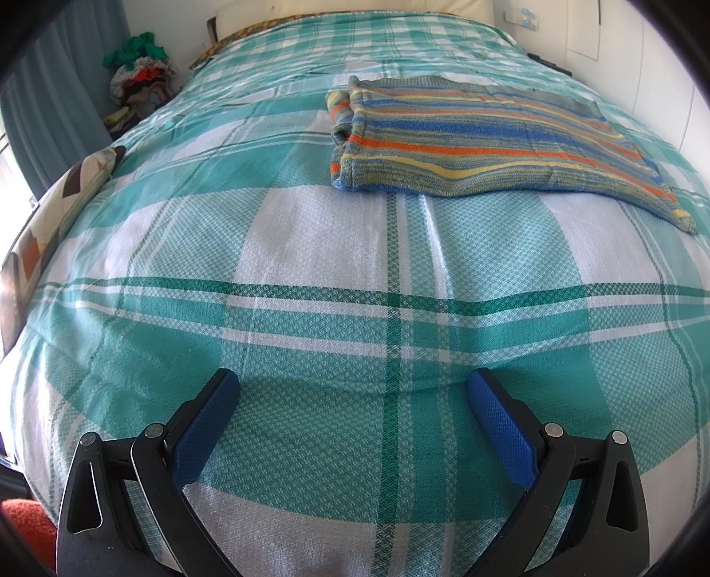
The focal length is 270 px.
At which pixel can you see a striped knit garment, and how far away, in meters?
(479, 142), 0.163 meters

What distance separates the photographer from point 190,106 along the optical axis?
0.489 meters

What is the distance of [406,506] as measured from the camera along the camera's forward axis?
73mm

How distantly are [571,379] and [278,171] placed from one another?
21.1 cm

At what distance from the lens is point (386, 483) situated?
0.079m

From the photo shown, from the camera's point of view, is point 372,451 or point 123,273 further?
point 123,273

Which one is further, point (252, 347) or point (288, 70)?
point (288, 70)

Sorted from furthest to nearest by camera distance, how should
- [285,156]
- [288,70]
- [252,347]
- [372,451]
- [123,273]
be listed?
[288,70], [285,156], [123,273], [252,347], [372,451]

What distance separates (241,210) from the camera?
0.501 feet

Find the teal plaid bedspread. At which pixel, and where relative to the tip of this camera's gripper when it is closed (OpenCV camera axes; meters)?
(310, 266), offset (-0.018, -0.047, -0.007)

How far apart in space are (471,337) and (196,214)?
0.587 feet

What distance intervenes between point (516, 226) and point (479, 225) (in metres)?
0.022

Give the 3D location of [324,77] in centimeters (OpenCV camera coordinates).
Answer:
(-4.5, -36.5, 35.4)

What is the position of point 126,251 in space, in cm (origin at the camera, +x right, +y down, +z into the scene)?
(-17.0, -3.2, 15.3)

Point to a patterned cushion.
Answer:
(48, 213)

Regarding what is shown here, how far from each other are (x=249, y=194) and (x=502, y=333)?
0.543ft

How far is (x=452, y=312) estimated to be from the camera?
11.2cm

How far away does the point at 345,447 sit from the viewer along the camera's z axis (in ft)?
0.287

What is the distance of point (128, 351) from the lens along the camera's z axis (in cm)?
10.3

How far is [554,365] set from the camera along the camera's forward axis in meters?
0.090
